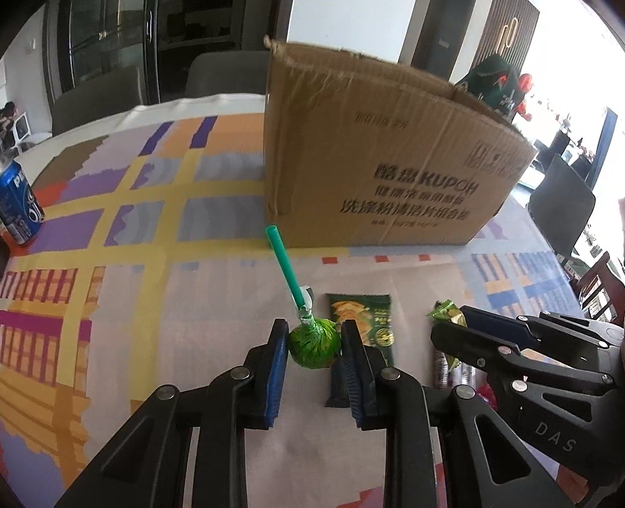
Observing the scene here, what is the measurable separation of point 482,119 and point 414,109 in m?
0.057

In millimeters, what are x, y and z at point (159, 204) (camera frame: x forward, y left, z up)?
(231, 166, 55)

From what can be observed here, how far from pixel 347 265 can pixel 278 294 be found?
6.6 centimetres

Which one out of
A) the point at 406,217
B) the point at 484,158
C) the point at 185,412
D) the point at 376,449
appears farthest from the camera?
the point at 406,217

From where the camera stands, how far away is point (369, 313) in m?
0.180

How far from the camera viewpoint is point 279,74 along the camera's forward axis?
0.354ft

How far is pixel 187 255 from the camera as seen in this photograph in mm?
198

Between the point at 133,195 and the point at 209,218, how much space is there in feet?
0.384

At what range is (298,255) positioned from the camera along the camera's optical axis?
214mm

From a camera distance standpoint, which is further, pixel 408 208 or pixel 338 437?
pixel 408 208

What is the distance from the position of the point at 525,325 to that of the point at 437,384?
0.081 m

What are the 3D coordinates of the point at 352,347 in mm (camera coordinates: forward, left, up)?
(97, -17, -38)

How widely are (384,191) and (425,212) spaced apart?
0.176ft

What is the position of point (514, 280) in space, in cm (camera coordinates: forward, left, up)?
(24.4, -26.1, -3.1)

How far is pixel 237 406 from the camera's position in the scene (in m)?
0.064

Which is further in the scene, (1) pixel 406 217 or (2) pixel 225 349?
(1) pixel 406 217

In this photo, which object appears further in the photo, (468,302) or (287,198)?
(468,302)

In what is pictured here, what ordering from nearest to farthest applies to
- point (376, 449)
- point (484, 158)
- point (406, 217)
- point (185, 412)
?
point (185, 412)
point (376, 449)
point (484, 158)
point (406, 217)

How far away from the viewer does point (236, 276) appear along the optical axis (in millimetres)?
193

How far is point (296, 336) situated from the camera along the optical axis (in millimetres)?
111

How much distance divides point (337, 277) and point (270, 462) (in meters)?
0.150

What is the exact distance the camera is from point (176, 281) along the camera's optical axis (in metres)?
0.181

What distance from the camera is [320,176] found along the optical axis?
156mm
